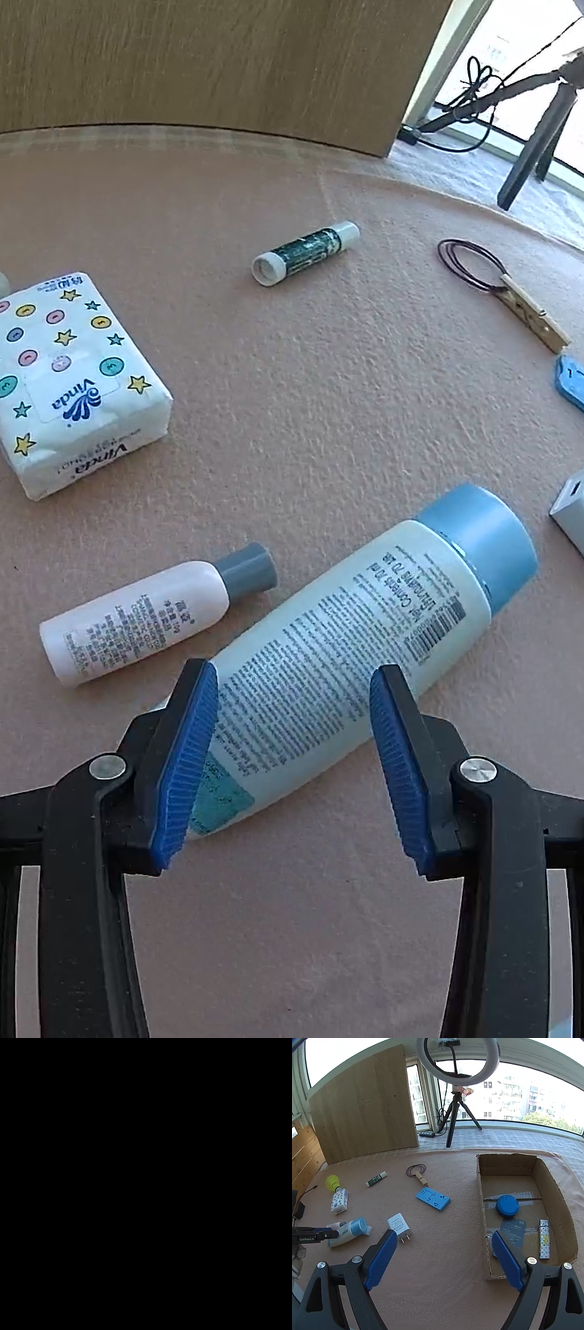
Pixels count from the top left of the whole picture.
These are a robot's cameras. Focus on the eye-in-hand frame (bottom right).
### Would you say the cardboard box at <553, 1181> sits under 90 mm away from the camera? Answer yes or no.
no

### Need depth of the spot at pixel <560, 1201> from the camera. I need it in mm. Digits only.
192

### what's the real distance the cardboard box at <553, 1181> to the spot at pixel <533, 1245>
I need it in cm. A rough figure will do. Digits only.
14

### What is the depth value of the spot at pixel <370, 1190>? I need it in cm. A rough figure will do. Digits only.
38

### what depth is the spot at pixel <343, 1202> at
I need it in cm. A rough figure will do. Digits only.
33

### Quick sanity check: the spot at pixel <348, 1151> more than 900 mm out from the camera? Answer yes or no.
no

